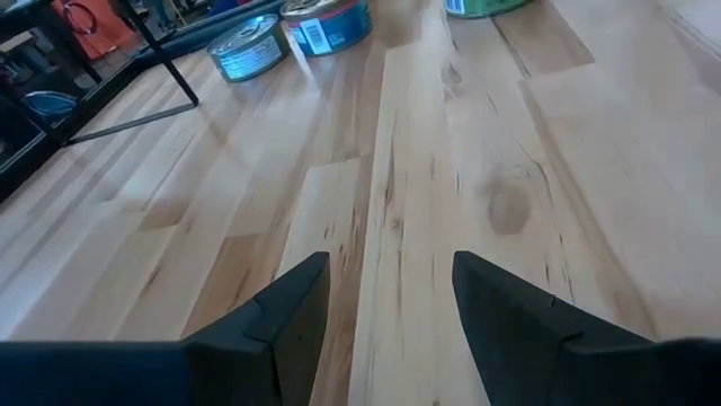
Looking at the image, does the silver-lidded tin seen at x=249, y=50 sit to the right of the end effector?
No.

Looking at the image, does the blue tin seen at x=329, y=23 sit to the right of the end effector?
No.

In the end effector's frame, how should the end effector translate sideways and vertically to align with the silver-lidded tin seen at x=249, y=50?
Left by 0.125 meters; up by 0.078 meters.

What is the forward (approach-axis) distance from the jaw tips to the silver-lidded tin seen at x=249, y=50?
0.298 meters.

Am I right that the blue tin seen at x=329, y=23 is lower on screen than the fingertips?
No.

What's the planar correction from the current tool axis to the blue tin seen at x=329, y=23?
Left by 0.042 meters; up by 0.099 meters.

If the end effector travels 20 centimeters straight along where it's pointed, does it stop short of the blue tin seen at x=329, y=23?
Yes.

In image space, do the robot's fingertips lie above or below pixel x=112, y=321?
Above.

